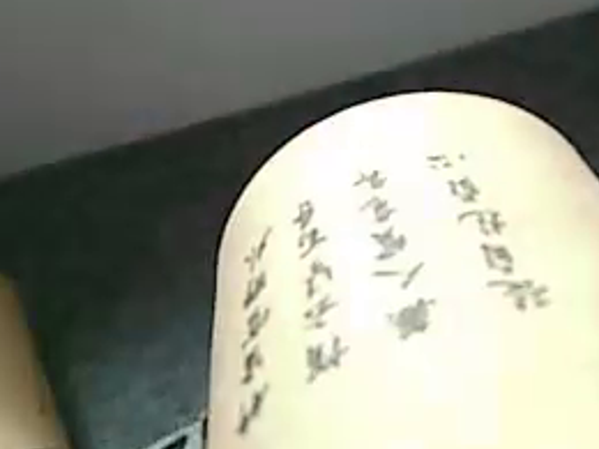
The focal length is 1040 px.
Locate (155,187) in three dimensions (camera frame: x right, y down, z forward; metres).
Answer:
(-0.072, -0.018, 0.517)

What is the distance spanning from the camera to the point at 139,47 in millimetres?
504

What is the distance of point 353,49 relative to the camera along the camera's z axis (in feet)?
1.685

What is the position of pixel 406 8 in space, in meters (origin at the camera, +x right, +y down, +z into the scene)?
(0.050, -0.101, 0.498)

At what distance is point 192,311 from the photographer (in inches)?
18.53

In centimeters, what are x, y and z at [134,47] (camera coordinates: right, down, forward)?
(-7.9, -8.5, 50.4)

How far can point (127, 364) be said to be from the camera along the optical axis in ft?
1.527

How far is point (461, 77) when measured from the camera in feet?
1.646

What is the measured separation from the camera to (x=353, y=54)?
20.32 inches

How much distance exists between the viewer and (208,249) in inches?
19.23

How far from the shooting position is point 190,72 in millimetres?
520

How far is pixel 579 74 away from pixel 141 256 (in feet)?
0.721

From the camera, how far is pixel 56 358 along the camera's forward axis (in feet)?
1.569
